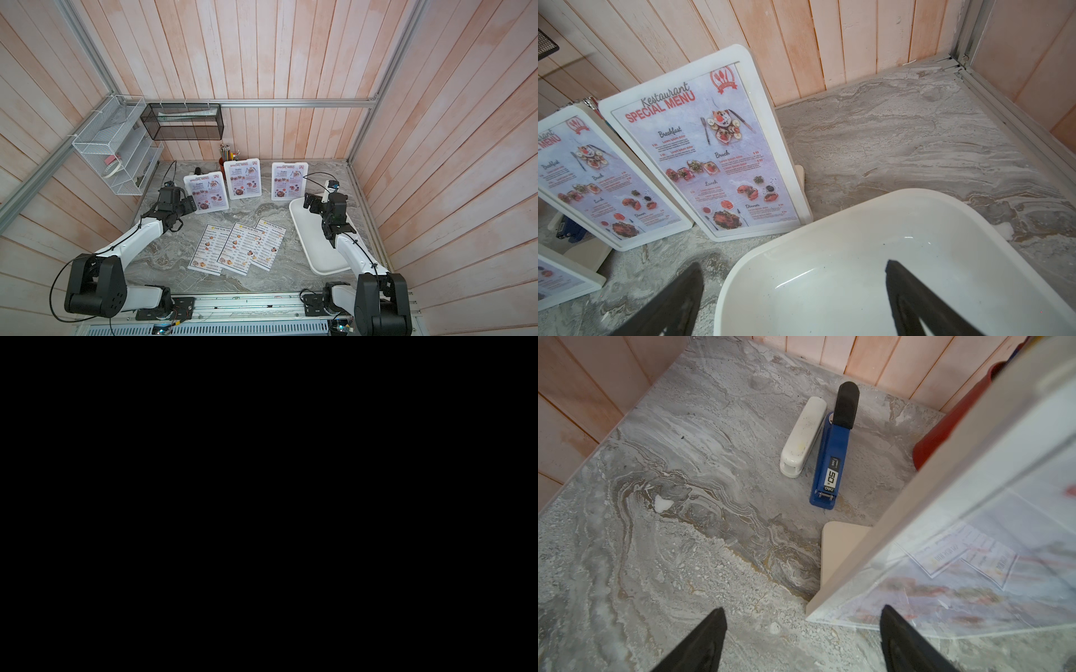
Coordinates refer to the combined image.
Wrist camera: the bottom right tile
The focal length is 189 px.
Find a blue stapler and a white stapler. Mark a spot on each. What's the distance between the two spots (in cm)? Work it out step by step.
Blue stapler: at (829, 458), depth ≈ 21.9 cm
White stapler: at (802, 438), depth ≈ 22.7 cm
Offset in the image plane ≈ 4.0 cm
Depth offset = 22.7 - 21.9 = 0.8 cm
Total distance = √(offset in the image plane² + depth offset²) = √(4.0² + 0.8²) = 4.1 cm
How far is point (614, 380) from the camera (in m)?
0.270
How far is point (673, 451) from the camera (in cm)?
23.9
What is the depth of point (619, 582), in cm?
18.4
